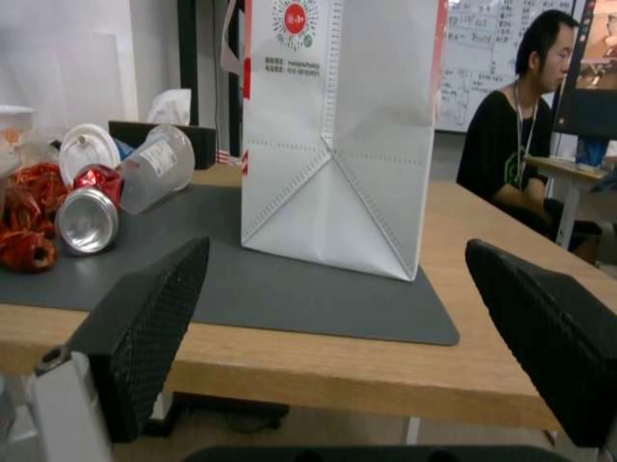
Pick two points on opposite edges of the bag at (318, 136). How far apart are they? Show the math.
True span: about 19.0 cm
Edge pixels: (243, 135), (432, 140)
Span in the image = sqrt((432 - 243)^2 + (140 - 135)^2) = 189 px
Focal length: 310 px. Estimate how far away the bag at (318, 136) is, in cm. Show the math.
Distance = focal length * true span / span in the image = 310 * 19.0 / 189 = 31.2 cm
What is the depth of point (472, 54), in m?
2.33
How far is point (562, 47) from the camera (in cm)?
134.1
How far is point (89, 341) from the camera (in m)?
0.07
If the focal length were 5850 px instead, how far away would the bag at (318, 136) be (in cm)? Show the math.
Distance = focal length * true span / span in the image = 5850 * 19.0 / 189 = 588.1 cm
